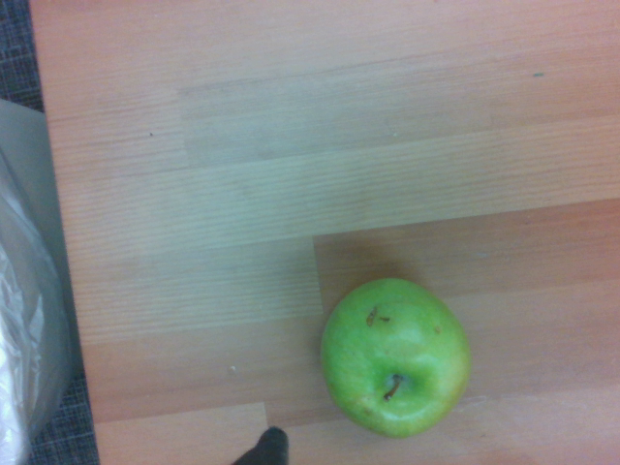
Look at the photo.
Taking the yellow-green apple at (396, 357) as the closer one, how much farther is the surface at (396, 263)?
~4.8 centimetres
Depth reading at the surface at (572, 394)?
~29.5 centimetres
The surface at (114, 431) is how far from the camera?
~29.9 centimetres
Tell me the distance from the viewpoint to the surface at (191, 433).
~29.7 centimetres
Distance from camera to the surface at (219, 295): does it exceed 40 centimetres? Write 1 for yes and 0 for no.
0
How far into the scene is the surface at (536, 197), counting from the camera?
~29.2 centimetres
